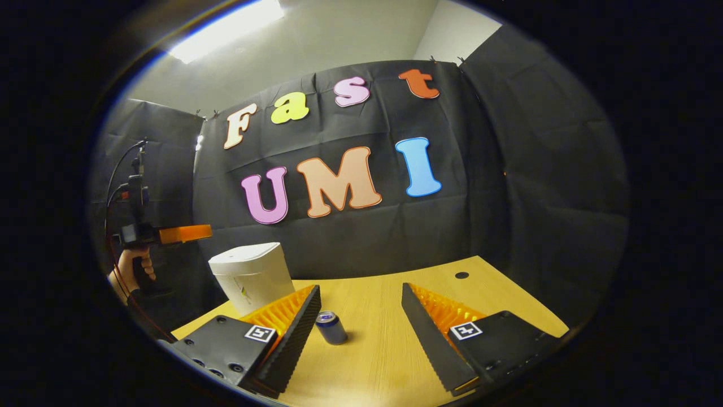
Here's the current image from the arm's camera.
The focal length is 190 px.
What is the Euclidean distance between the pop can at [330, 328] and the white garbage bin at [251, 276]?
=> 0.239 m
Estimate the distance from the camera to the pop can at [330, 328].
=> 0.361 m
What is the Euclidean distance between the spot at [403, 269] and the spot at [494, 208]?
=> 0.523 m
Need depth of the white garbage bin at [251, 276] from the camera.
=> 0.383 m
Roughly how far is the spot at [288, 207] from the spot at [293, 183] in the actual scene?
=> 0.126 m
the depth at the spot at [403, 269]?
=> 0.792 m
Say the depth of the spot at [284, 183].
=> 0.811 m
